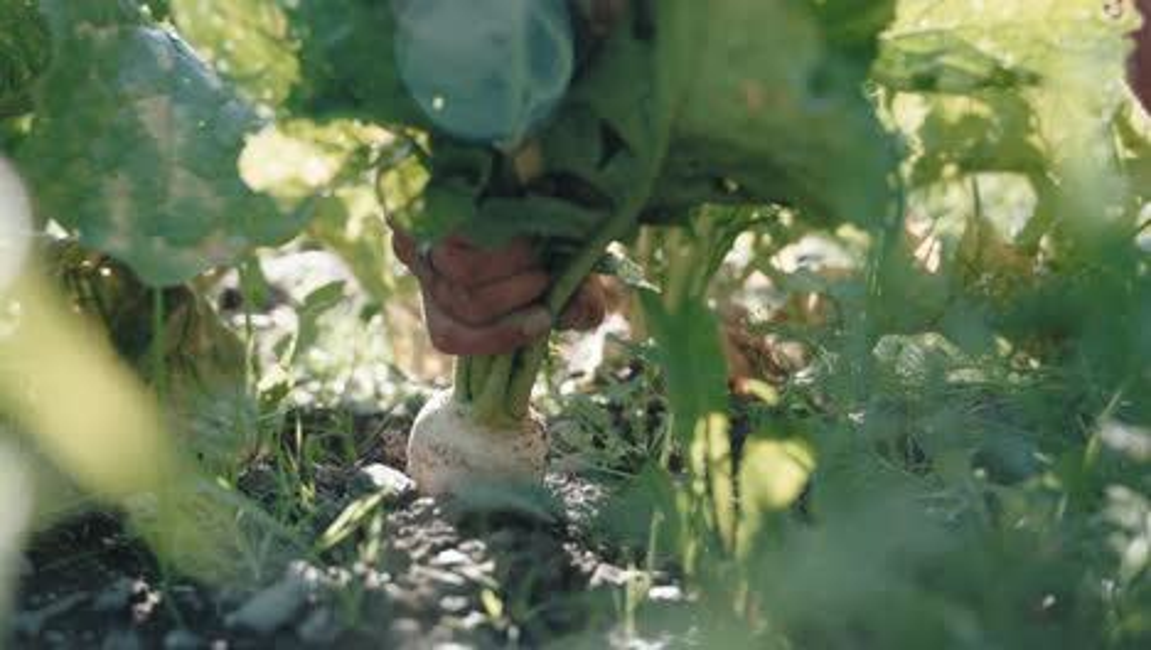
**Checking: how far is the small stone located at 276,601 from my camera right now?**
1123 mm.

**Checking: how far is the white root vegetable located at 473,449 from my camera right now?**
1280 mm.

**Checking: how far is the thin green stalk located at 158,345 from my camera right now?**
1182 mm.

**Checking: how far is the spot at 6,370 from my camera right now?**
1283 mm.

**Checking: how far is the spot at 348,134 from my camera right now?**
1225 mm.

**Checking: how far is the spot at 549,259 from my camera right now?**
1249 mm.

